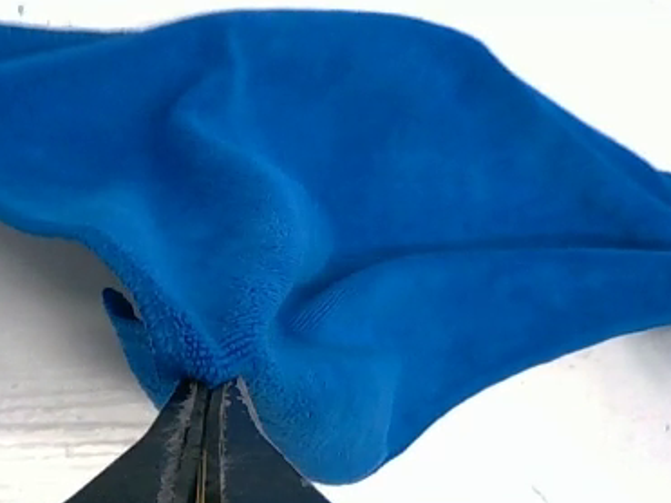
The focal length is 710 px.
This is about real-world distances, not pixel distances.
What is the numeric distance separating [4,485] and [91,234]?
0.105 metres

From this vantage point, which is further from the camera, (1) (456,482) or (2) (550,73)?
(2) (550,73)

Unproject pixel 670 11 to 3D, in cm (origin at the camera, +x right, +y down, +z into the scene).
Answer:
(23.1, -16.7, 52.0)

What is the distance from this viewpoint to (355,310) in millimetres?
307

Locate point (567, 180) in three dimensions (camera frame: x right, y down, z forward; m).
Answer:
(0.121, -0.038, 0.390)

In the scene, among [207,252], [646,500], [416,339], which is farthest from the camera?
[646,500]

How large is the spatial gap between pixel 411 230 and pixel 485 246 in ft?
0.153

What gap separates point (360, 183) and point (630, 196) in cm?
16.8

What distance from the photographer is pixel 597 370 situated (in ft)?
1.487

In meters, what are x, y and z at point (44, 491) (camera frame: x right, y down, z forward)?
(-0.106, 0.088, 0.245)

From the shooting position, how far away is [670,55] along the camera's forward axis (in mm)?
518

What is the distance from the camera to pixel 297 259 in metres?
0.244

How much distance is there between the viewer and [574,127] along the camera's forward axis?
410mm

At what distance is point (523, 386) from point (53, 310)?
0.879 ft

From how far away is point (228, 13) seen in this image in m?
0.288

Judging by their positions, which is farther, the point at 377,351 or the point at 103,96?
the point at 377,351

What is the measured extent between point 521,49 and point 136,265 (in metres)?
0.309

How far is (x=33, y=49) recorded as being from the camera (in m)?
0.244

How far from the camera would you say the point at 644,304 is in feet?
1.255

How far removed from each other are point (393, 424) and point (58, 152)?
187mm

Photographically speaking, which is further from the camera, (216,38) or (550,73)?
(550,73)

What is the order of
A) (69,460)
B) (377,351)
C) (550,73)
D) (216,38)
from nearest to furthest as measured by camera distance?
(69,460) → (216,38) → (377,351) → (550,73)

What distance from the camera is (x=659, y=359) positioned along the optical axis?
1.625 feet
